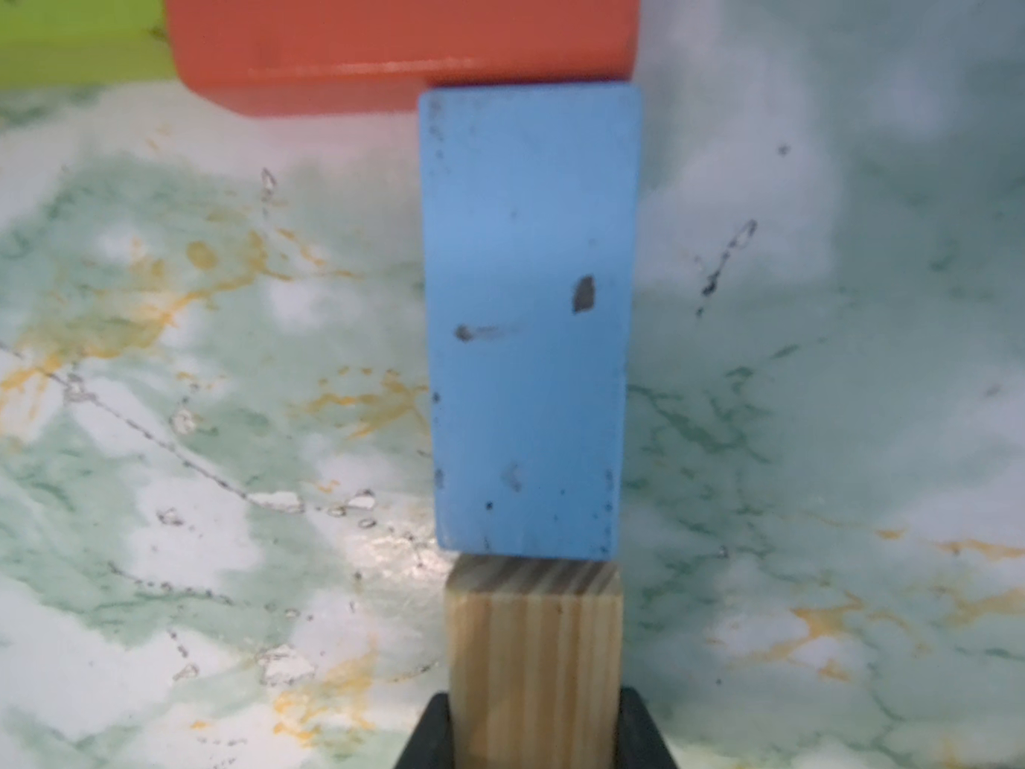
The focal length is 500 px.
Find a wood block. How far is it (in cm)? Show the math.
Location: (533, 650)
Endpoints: (452, 722), (616, 727)
Apparent size = √((616 − 452)² + (727 − 722)²) = 164 px
Real size ≈ 2.7 cm
Distance = focal length × real size / apparent size = 500 × 2.7 / 164 = 8.2 cm
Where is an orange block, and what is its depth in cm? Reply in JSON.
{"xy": [390, 47], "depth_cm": 6.2}
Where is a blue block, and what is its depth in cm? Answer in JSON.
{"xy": [529, 310], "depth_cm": 6.9}
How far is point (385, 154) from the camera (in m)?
0.080
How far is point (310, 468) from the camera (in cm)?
9.5
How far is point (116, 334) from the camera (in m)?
0.092
